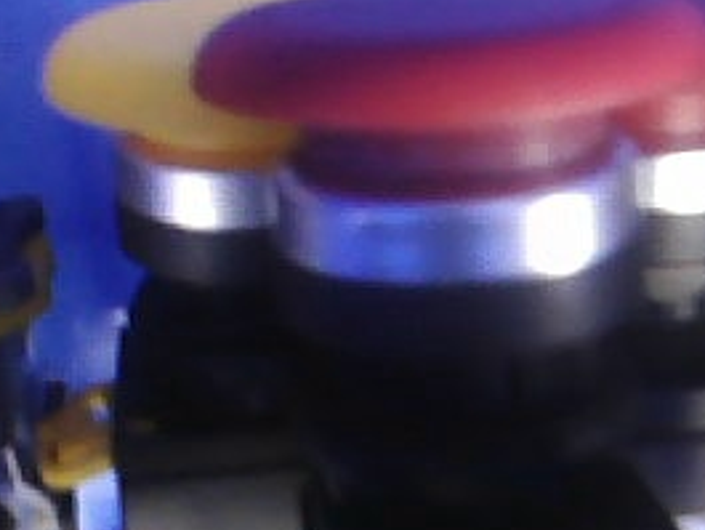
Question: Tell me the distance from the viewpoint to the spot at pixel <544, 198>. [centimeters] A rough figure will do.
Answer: The depth is 9 centimeters.

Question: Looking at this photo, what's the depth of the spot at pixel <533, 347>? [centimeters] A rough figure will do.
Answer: About 9 centimeters from the camera.

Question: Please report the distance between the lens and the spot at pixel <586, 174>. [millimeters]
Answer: Around 87 millimeters.

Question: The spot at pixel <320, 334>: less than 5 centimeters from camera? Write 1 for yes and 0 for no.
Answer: 0

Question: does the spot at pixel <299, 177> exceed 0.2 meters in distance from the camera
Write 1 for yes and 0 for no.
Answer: 0

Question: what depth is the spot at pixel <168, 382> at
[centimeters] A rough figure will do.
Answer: The camera is 12 centimeters from the spot at pixel <168, 382>.

